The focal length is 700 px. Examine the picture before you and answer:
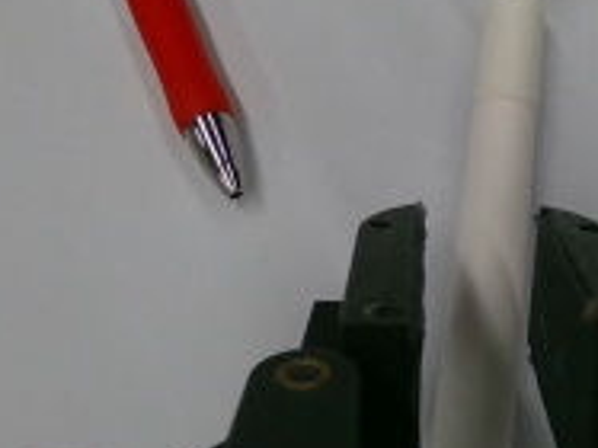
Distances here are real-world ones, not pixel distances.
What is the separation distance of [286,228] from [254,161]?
1.6 centimetres

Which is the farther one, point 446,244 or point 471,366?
point 446,244

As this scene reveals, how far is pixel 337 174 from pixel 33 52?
0.247ft

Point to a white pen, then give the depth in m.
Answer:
(497, 171), 0.108 m

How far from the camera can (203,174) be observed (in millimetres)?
143

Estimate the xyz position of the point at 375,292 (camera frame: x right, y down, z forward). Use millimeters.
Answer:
(9, 8, 77)

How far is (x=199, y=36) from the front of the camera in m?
0.148

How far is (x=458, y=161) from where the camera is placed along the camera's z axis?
134 mm

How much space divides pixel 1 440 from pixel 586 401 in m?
0.104

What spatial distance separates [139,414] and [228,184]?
0.145 ft

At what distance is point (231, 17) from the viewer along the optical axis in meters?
0.156

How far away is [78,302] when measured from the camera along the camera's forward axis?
0.138 metres

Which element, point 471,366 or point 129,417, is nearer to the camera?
point 471,366

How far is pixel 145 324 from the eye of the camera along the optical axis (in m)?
0.134

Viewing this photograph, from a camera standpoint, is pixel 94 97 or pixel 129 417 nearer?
pixel 129 417

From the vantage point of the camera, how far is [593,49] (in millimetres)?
137

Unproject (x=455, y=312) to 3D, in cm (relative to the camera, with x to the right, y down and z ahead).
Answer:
(2.2, 1.2, 9.6)

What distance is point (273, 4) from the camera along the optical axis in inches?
6.13
